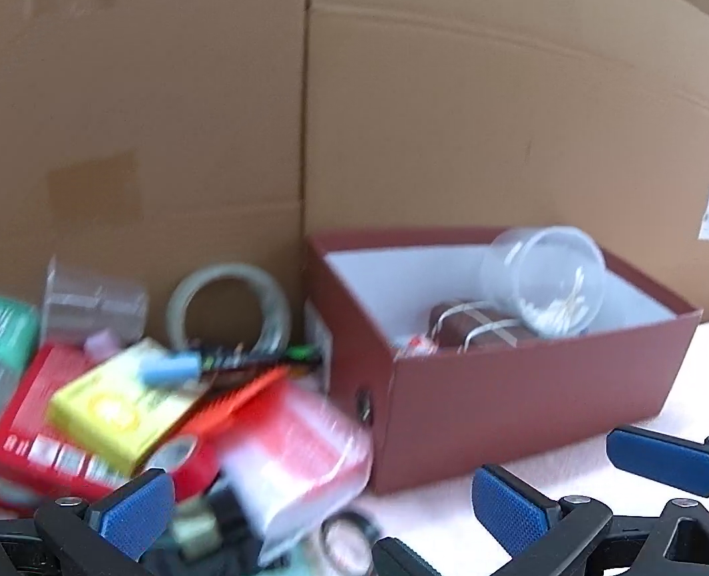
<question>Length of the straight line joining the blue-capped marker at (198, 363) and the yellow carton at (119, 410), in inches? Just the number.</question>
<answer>2.6</answer>
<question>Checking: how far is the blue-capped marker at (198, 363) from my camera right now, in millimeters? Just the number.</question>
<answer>324</answer>
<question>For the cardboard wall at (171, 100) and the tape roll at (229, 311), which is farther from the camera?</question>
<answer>tape roll</answer>
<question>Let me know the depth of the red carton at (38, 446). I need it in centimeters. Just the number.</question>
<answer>23.3</answer>
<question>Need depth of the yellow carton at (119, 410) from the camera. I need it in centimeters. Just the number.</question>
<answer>27.5</answer>
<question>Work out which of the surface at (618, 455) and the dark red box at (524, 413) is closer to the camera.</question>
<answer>surface at (618, 455)</answer>
